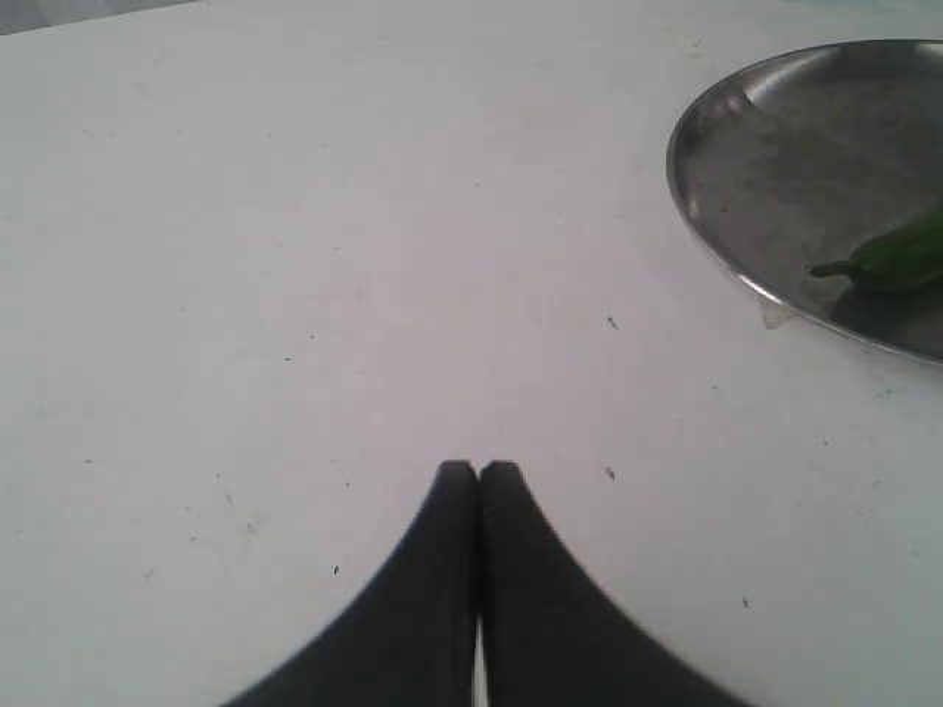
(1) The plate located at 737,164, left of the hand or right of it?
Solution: Right.
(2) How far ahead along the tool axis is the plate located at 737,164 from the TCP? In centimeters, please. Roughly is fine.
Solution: 27 centimeters.
